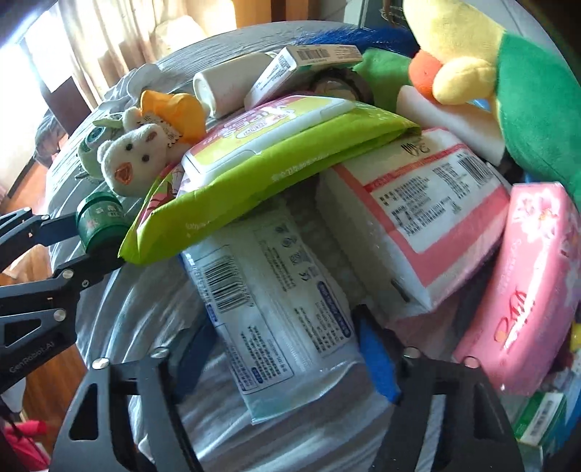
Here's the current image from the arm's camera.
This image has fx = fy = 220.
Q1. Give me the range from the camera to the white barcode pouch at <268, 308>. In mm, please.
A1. Approx. 103 mm

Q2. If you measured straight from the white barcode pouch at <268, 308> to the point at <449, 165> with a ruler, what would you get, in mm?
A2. Approx. 127 mm

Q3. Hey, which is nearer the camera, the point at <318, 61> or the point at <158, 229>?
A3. The point at <158, 229>

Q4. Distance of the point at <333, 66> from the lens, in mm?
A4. Approx. 131 mm

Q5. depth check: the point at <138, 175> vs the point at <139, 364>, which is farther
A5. The point at <138, 175>

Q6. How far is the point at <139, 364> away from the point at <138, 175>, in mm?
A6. Approx. 122 mm

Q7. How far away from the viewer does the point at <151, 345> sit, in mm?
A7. Approx. 110 mm

